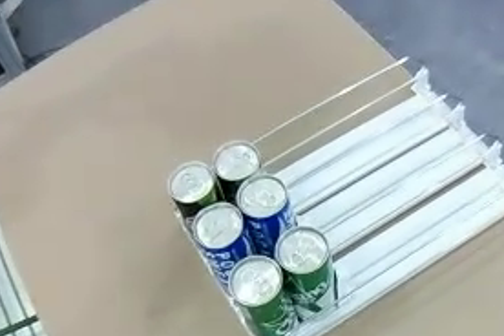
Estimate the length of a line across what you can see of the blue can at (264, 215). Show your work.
Real size ~ 4.3 cm
Opposite edges: (247, 222), (288, 207)
Size in the image = sqrt((288 - 247)**2 + (222 - 207)**2) = 44 px
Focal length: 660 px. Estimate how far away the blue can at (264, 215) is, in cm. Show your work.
Depth = focal length * real size / size in the image = 660 * 4.3 / 44 = 64.5 cm
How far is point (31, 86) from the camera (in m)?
0.93
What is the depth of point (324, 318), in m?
0.74
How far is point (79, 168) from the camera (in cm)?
85.8
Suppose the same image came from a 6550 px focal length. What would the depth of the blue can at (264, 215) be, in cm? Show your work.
Depth = focal length * real size / size in the image = 6550 * 4.3 / 44 = 640.1 cm
